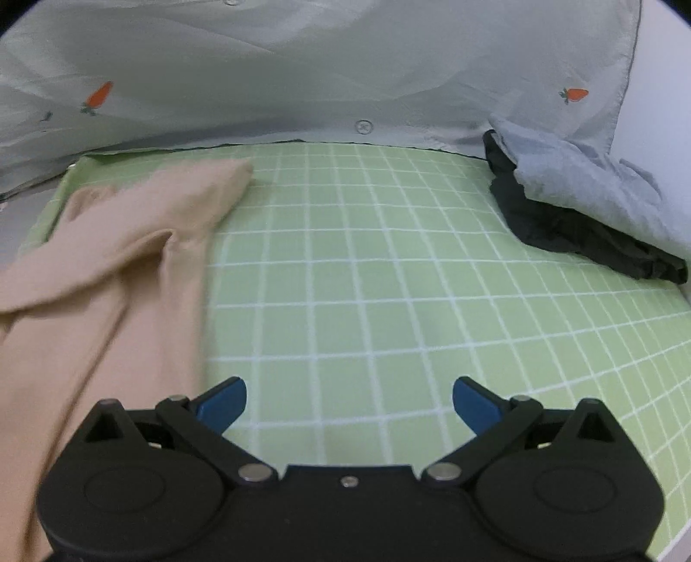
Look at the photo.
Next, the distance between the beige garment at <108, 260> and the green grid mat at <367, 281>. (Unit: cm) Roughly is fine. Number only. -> 23
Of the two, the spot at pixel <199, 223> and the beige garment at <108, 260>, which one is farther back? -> spot at pixel <199, 223>
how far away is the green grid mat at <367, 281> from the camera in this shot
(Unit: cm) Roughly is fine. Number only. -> 25
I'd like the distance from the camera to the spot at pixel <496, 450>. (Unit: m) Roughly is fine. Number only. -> 0.06
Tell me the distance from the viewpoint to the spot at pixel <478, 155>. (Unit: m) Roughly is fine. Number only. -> 0.48
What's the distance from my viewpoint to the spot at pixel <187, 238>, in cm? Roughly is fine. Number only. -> 27
